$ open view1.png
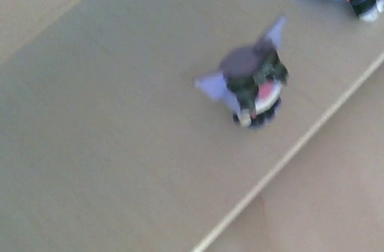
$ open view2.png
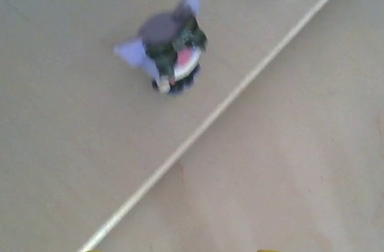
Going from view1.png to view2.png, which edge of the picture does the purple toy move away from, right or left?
right
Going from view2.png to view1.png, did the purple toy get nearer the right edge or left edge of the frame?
right edge
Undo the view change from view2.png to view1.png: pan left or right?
right
